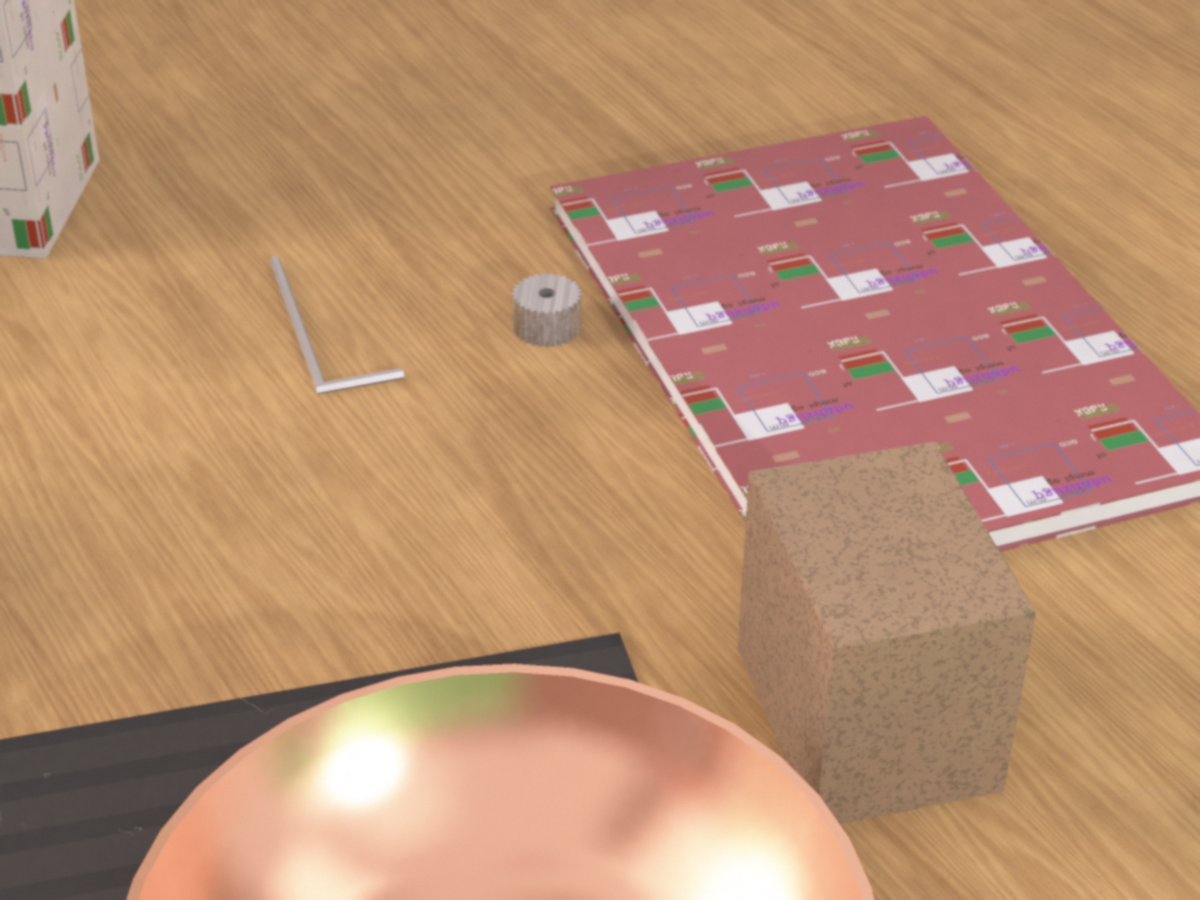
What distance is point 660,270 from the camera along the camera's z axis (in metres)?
0.812

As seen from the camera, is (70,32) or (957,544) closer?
(957,544)

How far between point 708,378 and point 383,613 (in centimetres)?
14.9

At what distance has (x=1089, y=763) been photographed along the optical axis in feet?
2.096

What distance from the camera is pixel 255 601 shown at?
690 mm

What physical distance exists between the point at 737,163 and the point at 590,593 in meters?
0.243

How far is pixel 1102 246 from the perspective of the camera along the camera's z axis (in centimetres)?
84.6

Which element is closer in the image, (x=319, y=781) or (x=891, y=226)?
(x=319, y=781)

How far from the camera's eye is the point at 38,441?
75.0 cm

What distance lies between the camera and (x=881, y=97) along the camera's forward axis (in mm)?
931

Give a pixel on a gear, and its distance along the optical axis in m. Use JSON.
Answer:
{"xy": [547, 310], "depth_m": 0.785}

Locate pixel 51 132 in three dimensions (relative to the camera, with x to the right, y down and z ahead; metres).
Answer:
(-0.205, -0.119, 0.829)

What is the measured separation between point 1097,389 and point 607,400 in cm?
16.8

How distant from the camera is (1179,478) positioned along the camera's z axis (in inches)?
28.42

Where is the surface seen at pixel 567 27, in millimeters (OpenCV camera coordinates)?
(-14, -186, 977)

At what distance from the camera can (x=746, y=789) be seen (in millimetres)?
581

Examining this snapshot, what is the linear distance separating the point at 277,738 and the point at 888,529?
175mm
